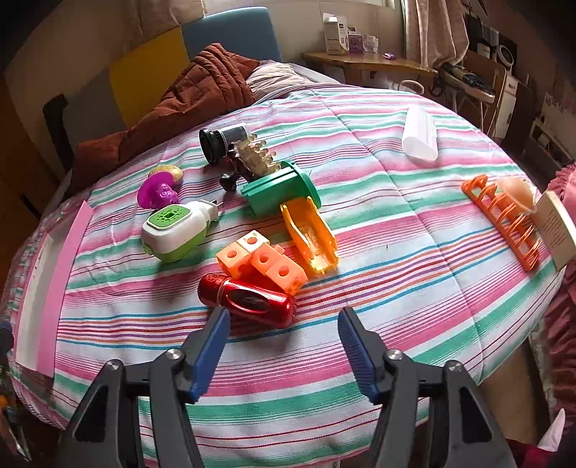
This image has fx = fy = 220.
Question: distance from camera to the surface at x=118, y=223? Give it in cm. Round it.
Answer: 26 cm.

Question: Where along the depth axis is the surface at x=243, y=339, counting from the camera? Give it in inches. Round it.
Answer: 6 in.

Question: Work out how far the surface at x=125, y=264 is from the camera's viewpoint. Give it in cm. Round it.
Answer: 21 cm.

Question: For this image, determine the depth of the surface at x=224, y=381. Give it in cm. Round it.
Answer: 13 cm.

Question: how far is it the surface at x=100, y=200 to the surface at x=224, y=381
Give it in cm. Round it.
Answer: 40 cm.

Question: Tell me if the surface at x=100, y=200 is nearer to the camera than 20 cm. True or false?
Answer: False.

